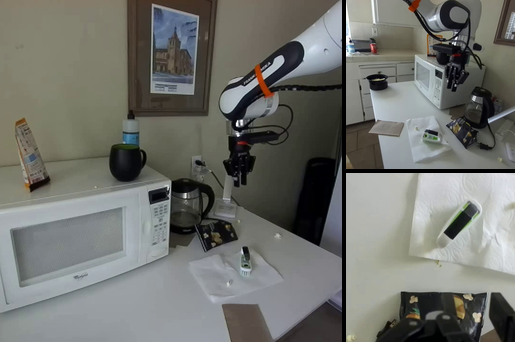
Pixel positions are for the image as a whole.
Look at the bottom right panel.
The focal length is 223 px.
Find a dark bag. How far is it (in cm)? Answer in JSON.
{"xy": [432, 302], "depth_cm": 43.9}
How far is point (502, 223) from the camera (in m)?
0.425
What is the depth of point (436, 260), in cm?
44.5
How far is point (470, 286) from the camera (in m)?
0.454
